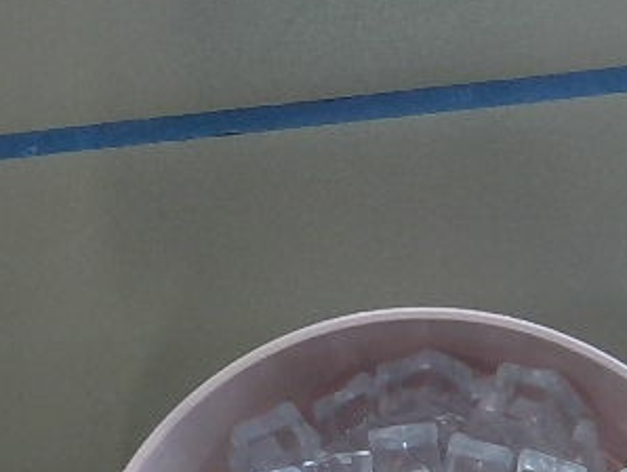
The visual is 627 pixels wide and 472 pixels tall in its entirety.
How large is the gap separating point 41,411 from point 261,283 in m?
0.10

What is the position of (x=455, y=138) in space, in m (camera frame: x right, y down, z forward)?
(0.055, -0.038, 0.376)

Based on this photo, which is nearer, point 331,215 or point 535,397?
point 535,397

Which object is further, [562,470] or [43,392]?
[43,392]

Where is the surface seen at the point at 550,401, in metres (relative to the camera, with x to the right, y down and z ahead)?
(0.075, 0.052, 0.303)

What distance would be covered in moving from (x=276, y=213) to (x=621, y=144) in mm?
134

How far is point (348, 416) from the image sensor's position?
0.32 meters

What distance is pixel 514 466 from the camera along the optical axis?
30.5 centimetres

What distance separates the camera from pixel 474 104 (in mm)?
377

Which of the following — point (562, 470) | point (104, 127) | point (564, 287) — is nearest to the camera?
point (562, 470)

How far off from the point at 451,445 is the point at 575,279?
0.09 meters

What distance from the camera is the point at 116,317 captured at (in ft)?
1.25

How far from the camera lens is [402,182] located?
0.38 meters

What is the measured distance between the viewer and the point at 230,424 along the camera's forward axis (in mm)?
310

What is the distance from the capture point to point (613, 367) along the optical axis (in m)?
0.27

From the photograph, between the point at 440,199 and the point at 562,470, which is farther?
the point at 440,199

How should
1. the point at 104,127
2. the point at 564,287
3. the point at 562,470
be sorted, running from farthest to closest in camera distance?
the point at 104,127 → the point at 564,287 → the point at 562,470

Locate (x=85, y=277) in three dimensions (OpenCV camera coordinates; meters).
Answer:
(-0.090, 0.016, 0.384)

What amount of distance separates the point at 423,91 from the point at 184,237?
0.11 m

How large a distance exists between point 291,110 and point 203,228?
0.06 m

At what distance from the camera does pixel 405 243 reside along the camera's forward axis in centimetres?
37.3

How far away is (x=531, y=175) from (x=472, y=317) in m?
0.12

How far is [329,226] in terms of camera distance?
37.7cm
